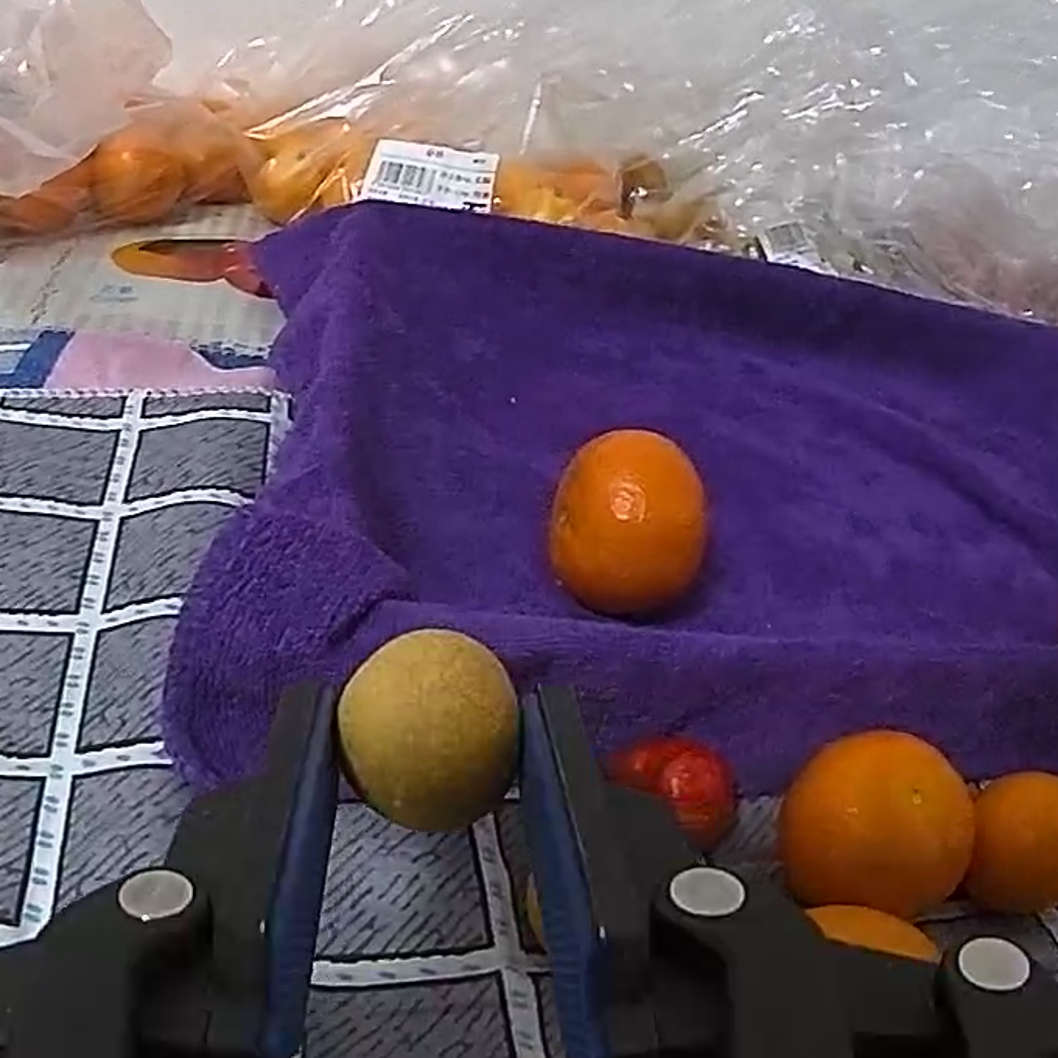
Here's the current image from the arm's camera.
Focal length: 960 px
the small yellow-brown fruit seen at (427,711) real width:
21 mm
closer to viewer the small orange seen at (876,817) vs the small yellow-brown fruit seen at (427,711):
The small yellow-brown fruit
the purple towel seen at (920,473) / the small yellow-brown fruit seen at (427,711) distance:
257 mm
